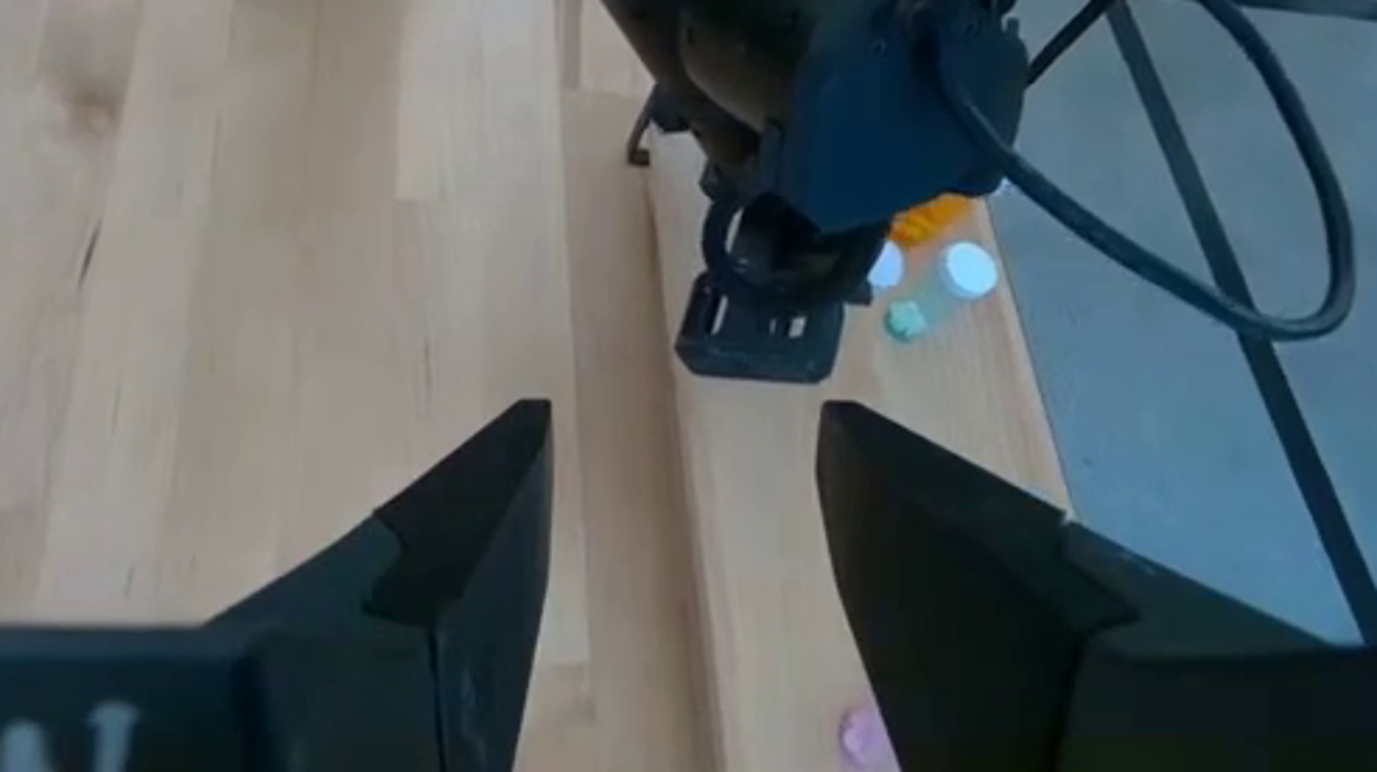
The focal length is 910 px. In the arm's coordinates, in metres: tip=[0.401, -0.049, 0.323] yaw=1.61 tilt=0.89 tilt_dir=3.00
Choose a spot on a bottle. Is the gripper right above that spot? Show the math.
Bottle: at (966, 272)
Going straight down, the gripper lands at: (459, 685)
Error right in the image ≈ 0.212 m
Error up in the image ≈ 0.169 m
Image right, in the arm's axes = (cos(yaw), sin(yaw)) = (cos(1.61), sin(1.61)) = (-0.039, 0.999)
Image up, in the arm's axes = (-sin(yaw), cos(yaw)) = (-0.999, -0.039)
Move = error right · image right + error up · image up = 0.212 · (-0.039, 0.999) + 0.169 · (-0.999, -0.039) = (-0.177, 0.205) m
Goal = tip + move = (0.401, -0.049) + (-0.177, 0.205) = (0.224, 0.156) m
Distance to move = √((-0.177)² + 0.205²) = 0.271 m
Lined up (within 0.02 m)? 0.271 ≥ 0.02, so no
